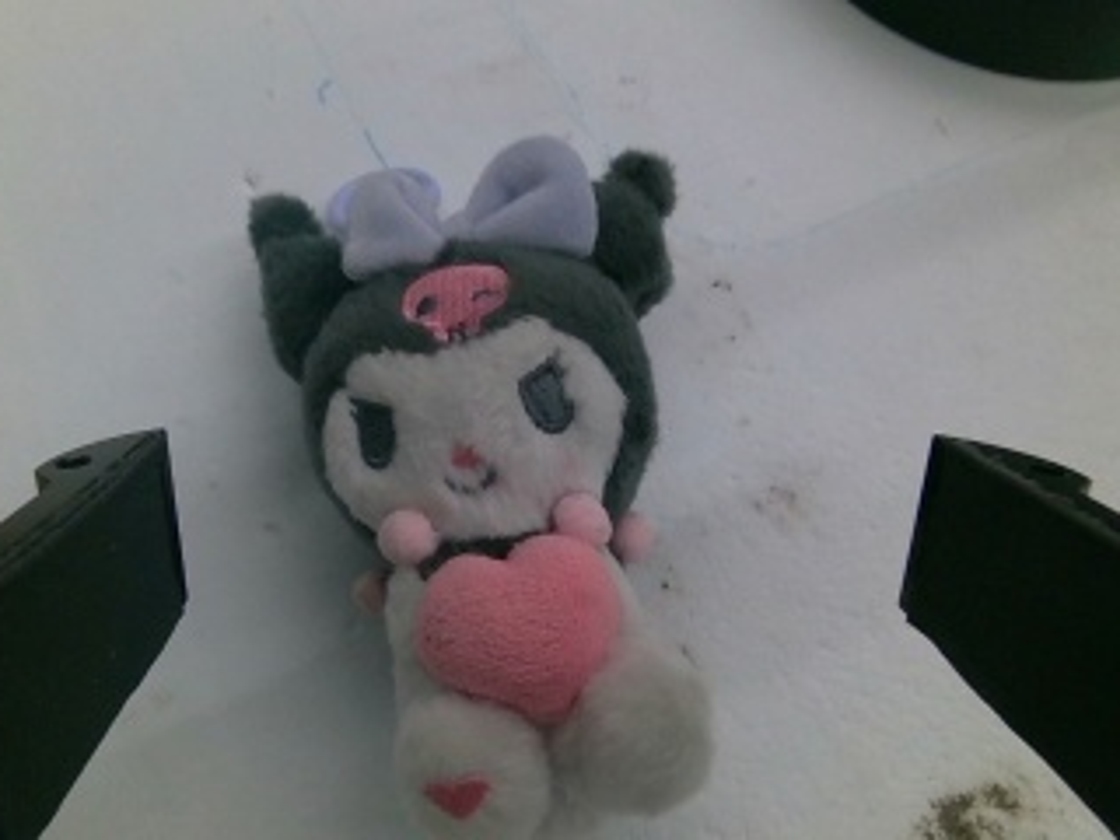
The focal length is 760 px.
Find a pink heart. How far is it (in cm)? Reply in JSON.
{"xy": [519, 614], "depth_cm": 10.4}
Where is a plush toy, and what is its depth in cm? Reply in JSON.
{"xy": [456, 330], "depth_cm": 12.4}
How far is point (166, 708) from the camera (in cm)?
15.0
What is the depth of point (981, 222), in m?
0.197
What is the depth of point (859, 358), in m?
0.182
